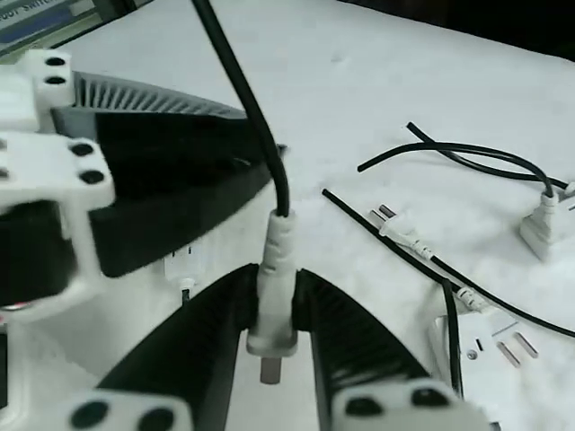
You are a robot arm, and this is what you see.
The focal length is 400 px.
Operator: Depth estimate for pixel 339,321, please. Give it in inches.
Robot: about 4.2 inches
Operator: Depth estimate for the plug seen at 270,315, please. Give it in inches.
Robot: about 5.0 inches
Operator: Depth estimate for pixel 464,223, please. Give it in inches.
Robot: about 11.6 inches
Operator: Depth estimate for pixel 331,248, please. Give it in inches.
Robot: about 11.6 inches
Operator: Depth estimate for pixel 342,365, please. Give it in inches.
Robot: about 3.5 inches
